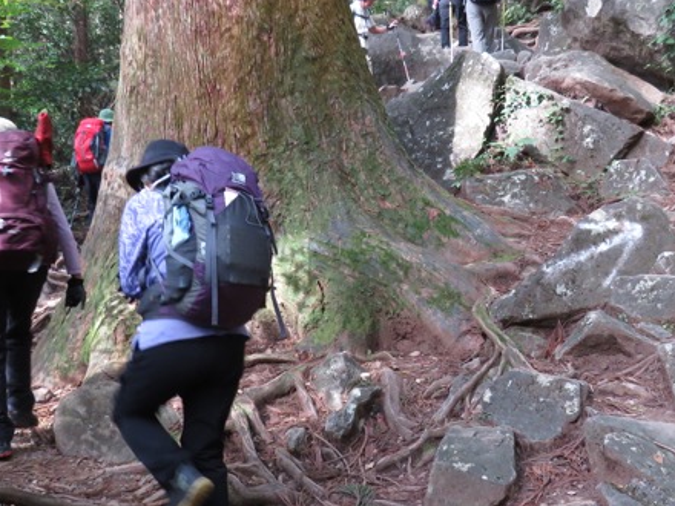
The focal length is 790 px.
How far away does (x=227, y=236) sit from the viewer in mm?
2883

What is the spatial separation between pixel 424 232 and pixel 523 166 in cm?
213

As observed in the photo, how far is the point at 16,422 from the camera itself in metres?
4.38

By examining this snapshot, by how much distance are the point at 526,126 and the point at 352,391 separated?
4.00 meters

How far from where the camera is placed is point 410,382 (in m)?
4.49

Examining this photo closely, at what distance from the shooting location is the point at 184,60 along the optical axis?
5.15 m

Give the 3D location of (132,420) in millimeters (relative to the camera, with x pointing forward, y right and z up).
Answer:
(3061, -787, -645)

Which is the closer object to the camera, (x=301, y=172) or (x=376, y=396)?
(x=376, y=396)

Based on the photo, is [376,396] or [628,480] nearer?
[628,480]

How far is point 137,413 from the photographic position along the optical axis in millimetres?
3060

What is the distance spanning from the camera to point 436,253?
5.38 meters

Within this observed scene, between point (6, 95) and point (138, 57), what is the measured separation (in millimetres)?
6922

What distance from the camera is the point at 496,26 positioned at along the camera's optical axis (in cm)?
1186

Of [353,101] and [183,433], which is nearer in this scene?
[183,433]

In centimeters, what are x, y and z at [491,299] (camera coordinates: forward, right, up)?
(501, 98, -29)

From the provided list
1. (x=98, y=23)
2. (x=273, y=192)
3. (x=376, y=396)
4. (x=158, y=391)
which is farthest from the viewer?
(x=98, y=23)

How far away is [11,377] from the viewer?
4322mm

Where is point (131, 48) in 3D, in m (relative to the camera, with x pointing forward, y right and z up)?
(5.40, -1.42, 1.41)

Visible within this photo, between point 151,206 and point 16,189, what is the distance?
53.6 inches

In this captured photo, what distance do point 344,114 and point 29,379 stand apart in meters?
2.64

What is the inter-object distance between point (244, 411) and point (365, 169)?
6.53ft

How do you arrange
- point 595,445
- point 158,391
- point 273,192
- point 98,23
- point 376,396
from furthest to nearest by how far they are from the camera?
1. point 98,23
2. point 273,192
3. point 376,396
4. point 595,445
5. point 158,391

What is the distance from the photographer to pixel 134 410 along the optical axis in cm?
305
